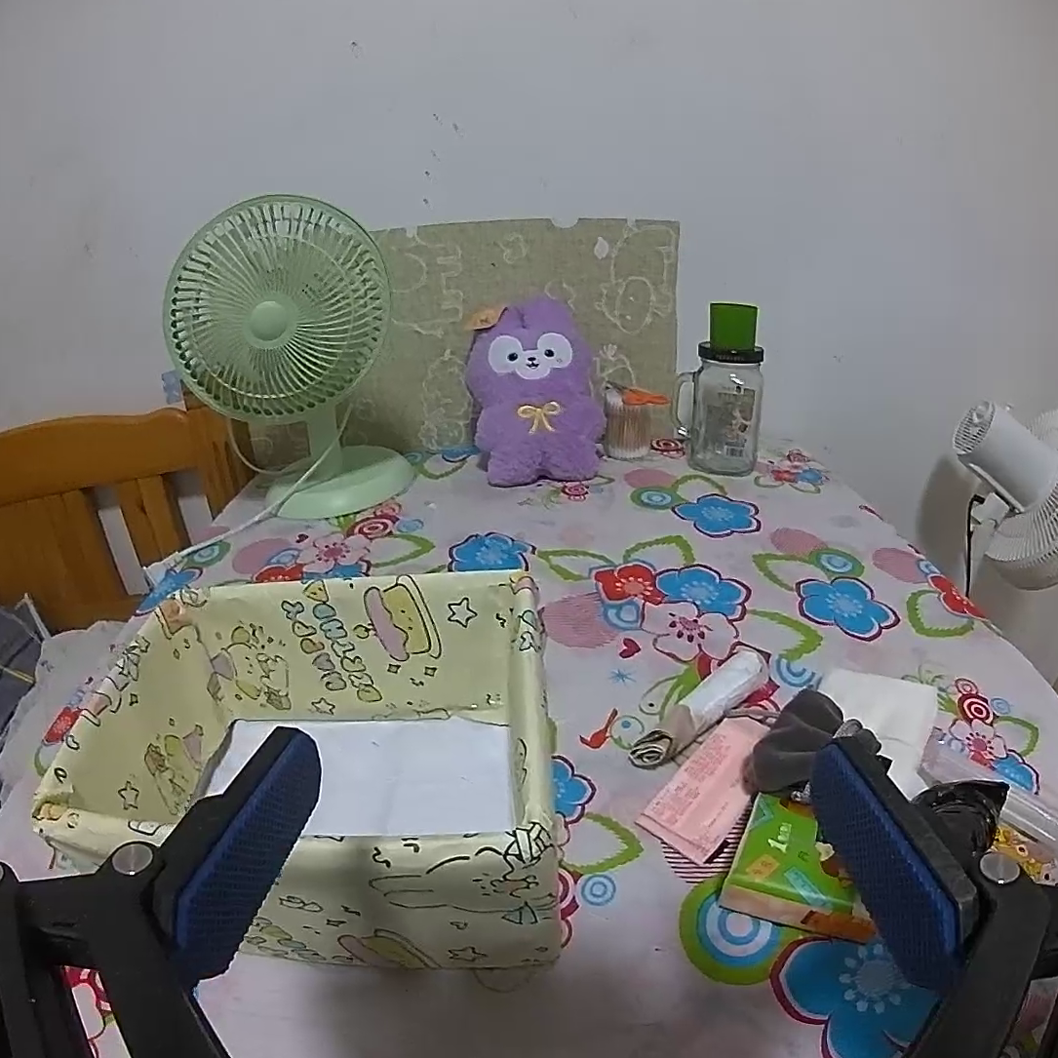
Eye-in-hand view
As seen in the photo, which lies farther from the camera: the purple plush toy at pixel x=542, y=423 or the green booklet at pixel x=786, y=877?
It's the purple plush toy.
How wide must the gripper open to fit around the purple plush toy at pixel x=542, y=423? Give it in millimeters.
About 125 millimeters, judging by the image.
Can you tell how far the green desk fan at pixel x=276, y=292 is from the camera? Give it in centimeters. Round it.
About 44 centimeters.
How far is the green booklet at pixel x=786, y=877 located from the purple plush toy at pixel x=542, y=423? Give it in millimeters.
The distance is about 509 millimeters.
